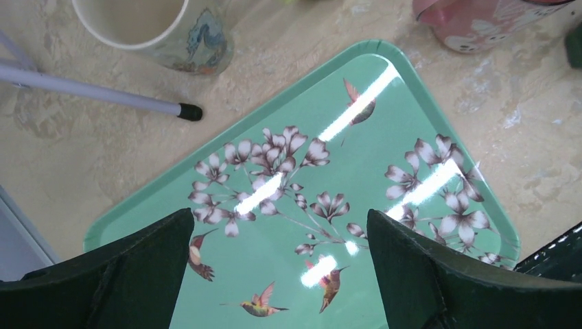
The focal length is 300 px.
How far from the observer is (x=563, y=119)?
1.059ft

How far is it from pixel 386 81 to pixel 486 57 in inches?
4.46

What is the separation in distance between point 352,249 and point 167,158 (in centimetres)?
24.8

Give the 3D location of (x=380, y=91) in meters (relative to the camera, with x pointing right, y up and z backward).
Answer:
(0.096, 0.085, -0.332)

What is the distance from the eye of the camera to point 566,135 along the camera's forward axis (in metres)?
0.324

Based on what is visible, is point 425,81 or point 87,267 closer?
point 87,267

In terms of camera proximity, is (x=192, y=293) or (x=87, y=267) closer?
(x=87, y=267)

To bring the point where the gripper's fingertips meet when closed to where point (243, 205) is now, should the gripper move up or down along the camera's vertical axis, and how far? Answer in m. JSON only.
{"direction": "down", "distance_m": 0.022}

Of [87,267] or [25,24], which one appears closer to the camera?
[87,267]

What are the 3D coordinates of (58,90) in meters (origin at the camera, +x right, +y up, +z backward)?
(-0.206, 0.067, -0.253)

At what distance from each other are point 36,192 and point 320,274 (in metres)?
0.376

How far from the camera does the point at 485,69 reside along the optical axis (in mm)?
325

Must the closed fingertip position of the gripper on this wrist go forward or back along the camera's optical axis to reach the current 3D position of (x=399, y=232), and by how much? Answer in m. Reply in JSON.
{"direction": "back", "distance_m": 0.042}

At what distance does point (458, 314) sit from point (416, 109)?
0.976 ft

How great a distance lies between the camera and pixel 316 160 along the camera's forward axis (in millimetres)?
342

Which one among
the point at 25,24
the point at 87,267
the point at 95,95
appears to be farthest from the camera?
the point at 25,24

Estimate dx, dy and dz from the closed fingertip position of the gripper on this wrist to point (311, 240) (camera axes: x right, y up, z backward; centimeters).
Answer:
(2.6, -6.3, -20.0)

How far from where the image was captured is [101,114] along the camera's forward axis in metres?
0.362

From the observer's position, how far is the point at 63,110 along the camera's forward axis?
0.365m

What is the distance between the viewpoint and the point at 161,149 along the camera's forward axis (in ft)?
1.178

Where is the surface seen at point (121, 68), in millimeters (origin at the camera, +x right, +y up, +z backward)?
(-213, 120, -356)

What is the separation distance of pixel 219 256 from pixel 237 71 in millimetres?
223

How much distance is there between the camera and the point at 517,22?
0.238 meters

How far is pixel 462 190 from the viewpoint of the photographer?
33.3cm

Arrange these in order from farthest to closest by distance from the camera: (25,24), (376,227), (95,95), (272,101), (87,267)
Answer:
(25,24) → (272,101) → (95,95) → (376,227) → (87,267)

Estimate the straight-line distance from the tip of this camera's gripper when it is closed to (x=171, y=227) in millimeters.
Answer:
52

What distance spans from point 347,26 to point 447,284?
0.323 m
